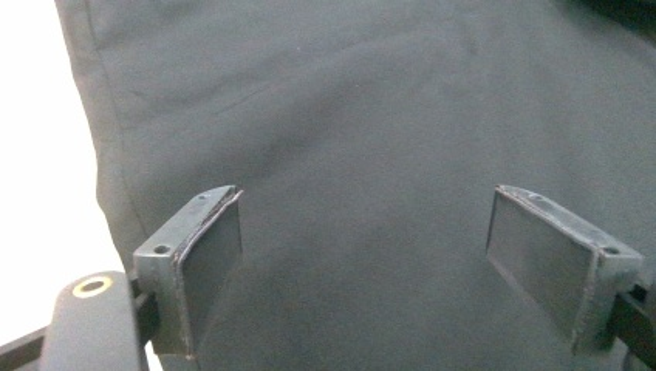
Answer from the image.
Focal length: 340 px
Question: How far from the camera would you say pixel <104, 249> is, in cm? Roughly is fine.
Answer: Looking through the camera, pixel <104, 249> is about 13 cm away.

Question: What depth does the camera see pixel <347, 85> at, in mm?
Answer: Along the camera's viewing axis, pixel <347, 85> is 168 mm out.

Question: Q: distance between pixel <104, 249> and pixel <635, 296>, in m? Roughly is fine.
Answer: distance from pixel <104, 249> to pixel <635, 296> is roughly 0.16 m

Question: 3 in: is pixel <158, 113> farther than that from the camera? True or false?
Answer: true

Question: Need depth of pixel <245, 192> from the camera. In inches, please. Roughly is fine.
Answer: In camera coordinates, pixel <245, 192> has a depth of 6 in.

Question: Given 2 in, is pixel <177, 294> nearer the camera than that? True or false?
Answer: false

